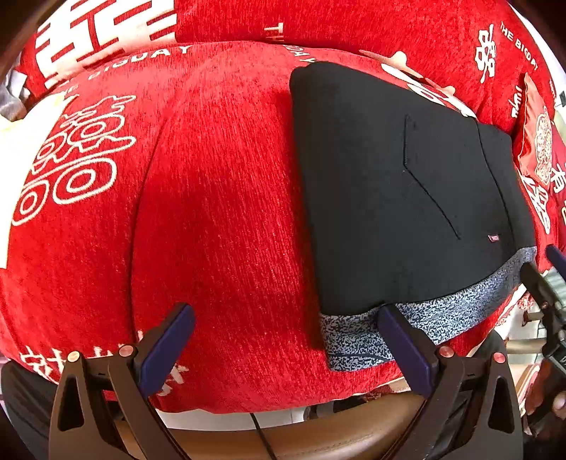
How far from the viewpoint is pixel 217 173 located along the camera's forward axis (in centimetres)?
15.1

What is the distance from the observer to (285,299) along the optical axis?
132mm

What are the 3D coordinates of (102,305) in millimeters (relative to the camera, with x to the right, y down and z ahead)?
(-136, 48, 116)

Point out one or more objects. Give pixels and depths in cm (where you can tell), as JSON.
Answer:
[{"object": "black pants", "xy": [399, 190], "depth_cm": 11.0}, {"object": "speckled grey waistband", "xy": [419, 323]}]

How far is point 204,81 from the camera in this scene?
212 millimetres

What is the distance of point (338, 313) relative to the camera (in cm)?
11.4

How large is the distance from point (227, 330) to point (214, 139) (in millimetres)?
148

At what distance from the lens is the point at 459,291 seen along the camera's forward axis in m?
0.10

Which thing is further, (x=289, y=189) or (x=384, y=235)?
(x=289, y=189)

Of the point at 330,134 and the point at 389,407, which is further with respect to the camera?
the point at 389,407

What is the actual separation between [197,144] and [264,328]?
0.15m

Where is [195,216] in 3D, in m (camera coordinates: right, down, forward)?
(-0.061, -0.017, 0.141)

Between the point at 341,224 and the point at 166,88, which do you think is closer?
the point at 341,224

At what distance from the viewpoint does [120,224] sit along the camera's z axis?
0.14 metres

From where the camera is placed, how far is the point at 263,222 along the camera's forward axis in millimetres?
141

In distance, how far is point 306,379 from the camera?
13.5cm

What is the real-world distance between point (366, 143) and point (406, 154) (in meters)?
0.03
